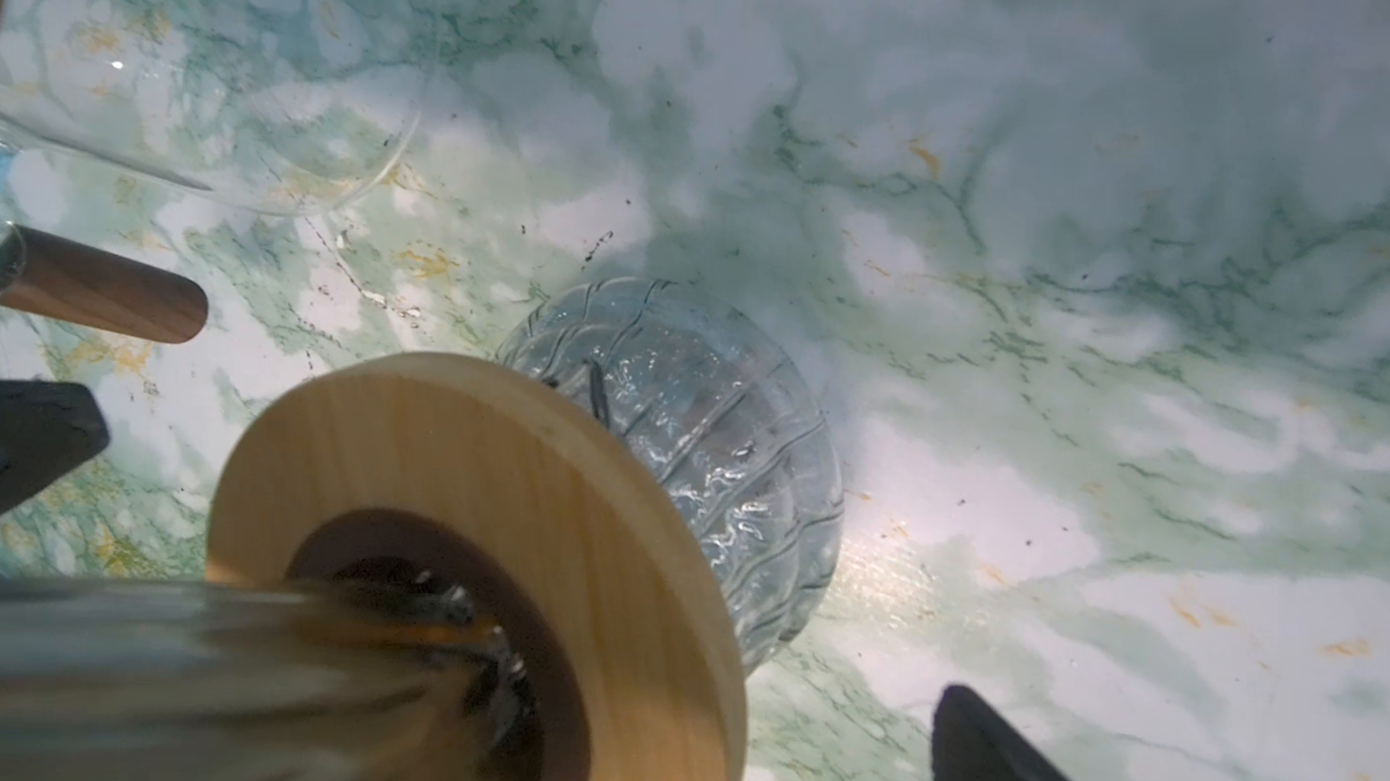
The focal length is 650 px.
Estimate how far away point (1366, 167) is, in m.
0.130
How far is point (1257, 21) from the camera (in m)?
0.132
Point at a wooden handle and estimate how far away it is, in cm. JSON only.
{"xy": [82, 286], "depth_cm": 18.2}
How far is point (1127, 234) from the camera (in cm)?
14.7
